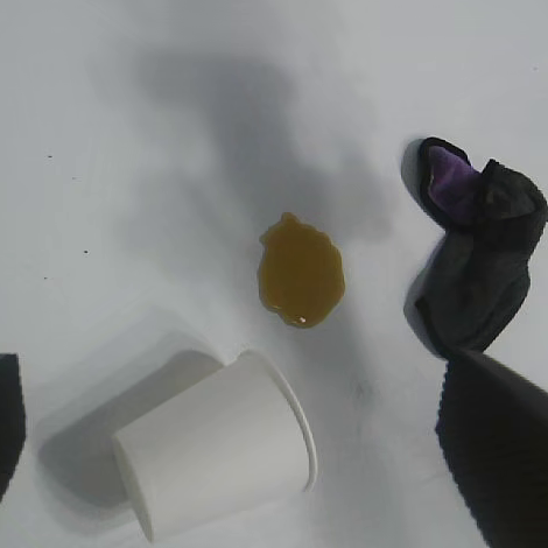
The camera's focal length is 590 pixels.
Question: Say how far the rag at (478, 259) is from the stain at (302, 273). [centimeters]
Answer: Around 13.8 centimeters.

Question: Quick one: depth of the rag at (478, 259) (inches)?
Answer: 16.3 inches.

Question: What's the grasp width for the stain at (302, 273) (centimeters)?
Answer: My estimate is 6.6 centimeters.

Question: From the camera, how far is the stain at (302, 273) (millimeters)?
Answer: Around 368 millimeters.

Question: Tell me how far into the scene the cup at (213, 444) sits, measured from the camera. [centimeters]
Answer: 27.4 centimeters or so.

